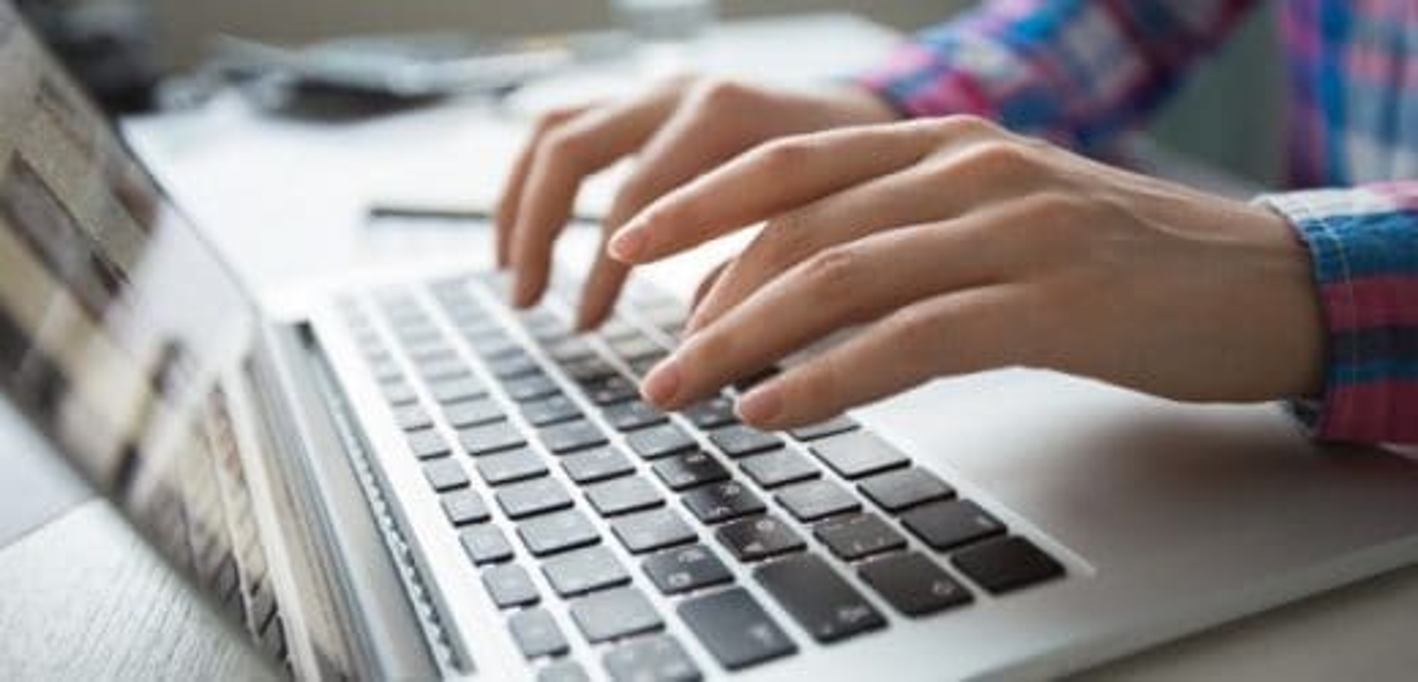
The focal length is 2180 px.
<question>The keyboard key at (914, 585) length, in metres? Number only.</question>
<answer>0.019</answer>
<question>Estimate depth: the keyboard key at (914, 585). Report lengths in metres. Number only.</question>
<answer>0.371</answer>
